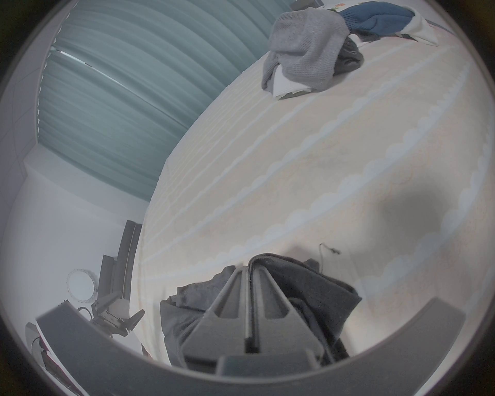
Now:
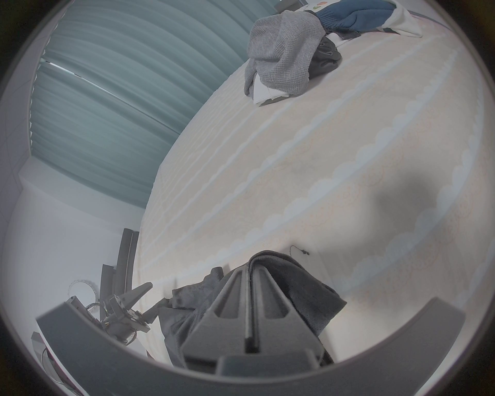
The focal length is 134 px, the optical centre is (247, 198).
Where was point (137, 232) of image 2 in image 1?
[140, 224]
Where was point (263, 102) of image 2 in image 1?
[283, 95]
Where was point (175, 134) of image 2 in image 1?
[184, 128]
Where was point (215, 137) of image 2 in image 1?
[229, 130]
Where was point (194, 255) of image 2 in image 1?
[203, 251]
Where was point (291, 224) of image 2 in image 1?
[319, 221]
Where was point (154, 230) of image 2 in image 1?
[158, 222]
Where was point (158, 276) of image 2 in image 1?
[160, 271]
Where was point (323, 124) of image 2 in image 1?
[350, 120]
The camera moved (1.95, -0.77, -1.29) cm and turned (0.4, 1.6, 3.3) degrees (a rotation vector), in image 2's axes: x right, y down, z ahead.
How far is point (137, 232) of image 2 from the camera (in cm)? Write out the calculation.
In image 1: (140, 224)
Lens distortion: too large to triangulate
Depth ≈ 180.3 cm
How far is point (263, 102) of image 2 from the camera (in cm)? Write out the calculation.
In image 1: (283, 95)
Lens distortion: too large to triangulate
Depth ≈ 23.1 cm
